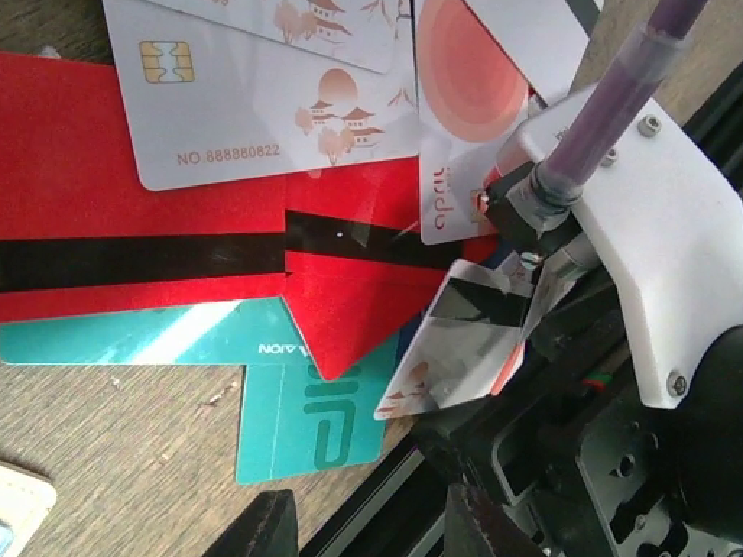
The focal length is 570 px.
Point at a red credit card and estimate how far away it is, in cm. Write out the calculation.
Pixel: (31, 220)
Opposite edges: (93, 65), (93, 311)
Apparent size = 311 - 65 = 246 px
Actual size ≈ 5.4 cm
Distance = focal length · actual size / apparent size = 570 · 5.4 / 246 = 12.5 cm
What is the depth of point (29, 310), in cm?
12.2
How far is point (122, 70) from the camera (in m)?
0.122
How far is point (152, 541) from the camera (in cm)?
15.8
